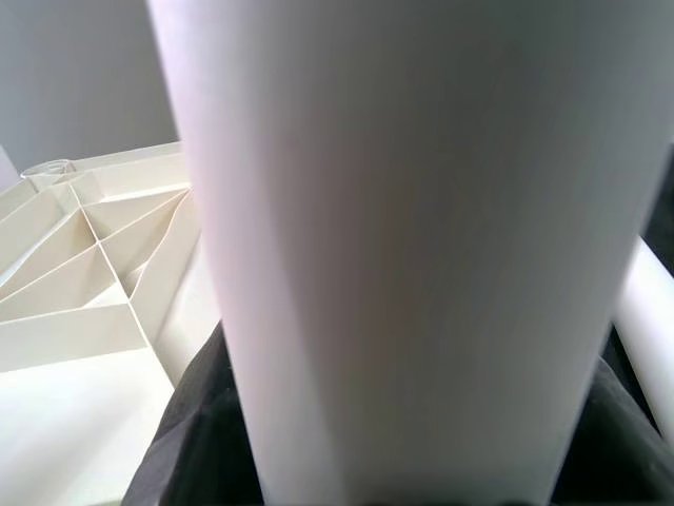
What's the camera's distance to the leg at pixel <421, 242>?
A) 91 millimeters
B) 46 millimeters
B
What's the straight distance from pixel <606, 402> over to the leg at pixel <421, 242>?
A) 175 millimeters
B) 42 millimeters
C) 86 millimeters
D) 21 millimeters
B
How far does pixel <409, 294> lie from the point of view of this shot?
A) 23 millimeters
B) 49 millimeters
C) 11 millimeters
D) 5 millimeters
B
Range to pixel <464, 114>?
A) 75 millimeters
B) 23 millimeters
C) 135 millimeters
D) 41 millimeters
D
how far away is pixel <483, 155> from the camera in this shot
A) 22 millimeters
B) 43 millimeters
B
From where this photo was taken, how far away is pixel <215, 23>?
A) 42 millimeters
B) 374 millimeters
C) 180 millimeters
D) 86 millimeters
A
What depth does the camera see pixel <654, 69> at?
A) 26 millimeters
B) 42 millimeters
B
what depth is pixel <606, 402> at
A) 63 millimeters
B) 38 millimeters
A
